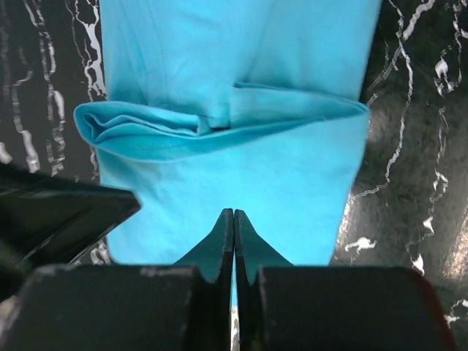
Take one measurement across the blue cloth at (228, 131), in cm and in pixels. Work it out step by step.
Physical size: about 21.3 cm
Opposite edges: (79, 130), (365, 132)
Size in the image = sqrt((365 - 79)^2 + (132 - 130)^2) = 286 px
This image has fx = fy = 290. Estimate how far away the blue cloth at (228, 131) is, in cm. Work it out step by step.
Depth = focal length * physical size / size in the image = 290 * 21.3 / 286 = 21.6 cm
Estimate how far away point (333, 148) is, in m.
0.190
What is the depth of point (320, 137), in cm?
19.0
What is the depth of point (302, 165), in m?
0.206
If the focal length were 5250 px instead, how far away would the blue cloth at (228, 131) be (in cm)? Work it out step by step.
Depth = focal length * physical size / size in the image = 5250 * 21.3 / 286 = 391.0 cm
